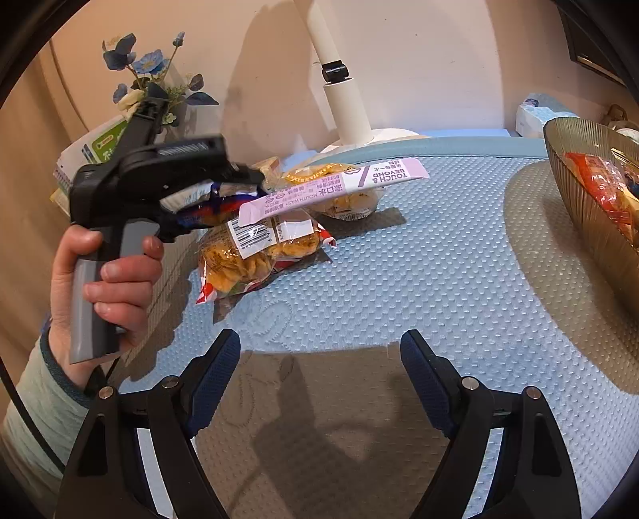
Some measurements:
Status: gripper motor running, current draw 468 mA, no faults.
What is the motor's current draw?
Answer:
468 mA
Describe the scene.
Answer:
A hand holds a black and grey gripper beside packaged snacks and a pink stick packet on a table with a pale blue textured cover. A gold ribbed bowl with packets in it sits on the right, and blue flowers and a white post stand at the back. Another pair of black gripper jaws reaches in from the bottom.
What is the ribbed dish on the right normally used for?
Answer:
Holding food or snacks
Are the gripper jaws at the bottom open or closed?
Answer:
Open
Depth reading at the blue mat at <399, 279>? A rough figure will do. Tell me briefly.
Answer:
I'd estimate 16 centimetres.
